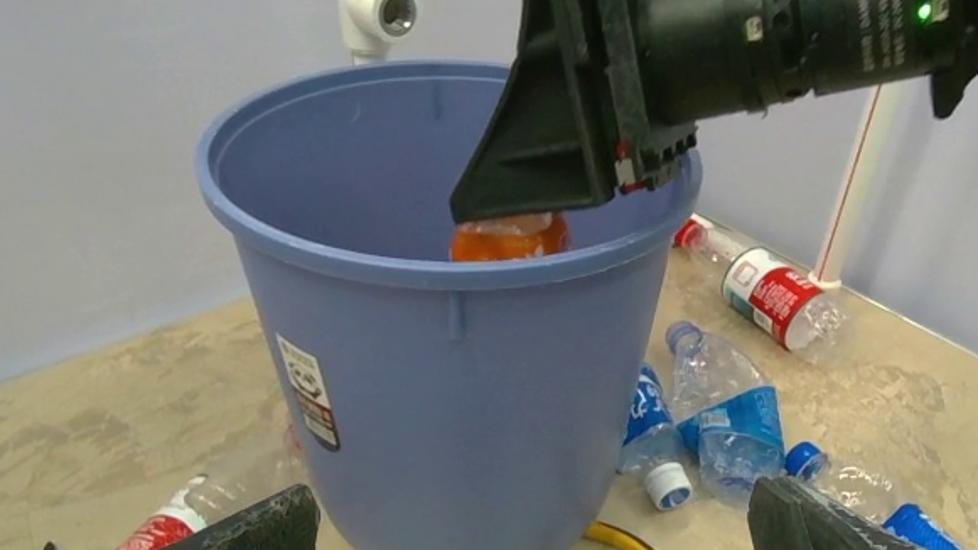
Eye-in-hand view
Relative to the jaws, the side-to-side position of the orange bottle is 0.017 m left.
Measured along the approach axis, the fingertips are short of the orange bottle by 0.196 m.
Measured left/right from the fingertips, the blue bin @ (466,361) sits 0.043 m left.
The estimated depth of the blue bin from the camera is 0.316 m.
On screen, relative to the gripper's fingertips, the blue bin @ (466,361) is higher.
